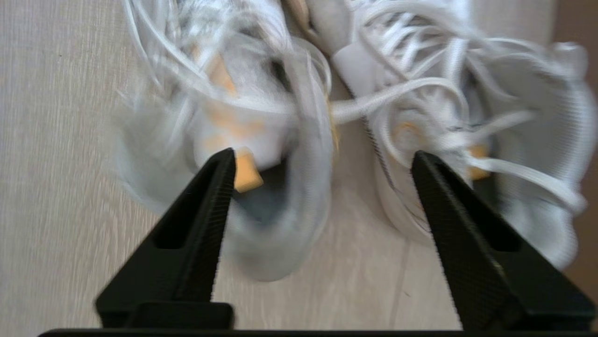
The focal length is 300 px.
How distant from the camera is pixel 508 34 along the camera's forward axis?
8.21 inches

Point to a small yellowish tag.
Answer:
[246,175]
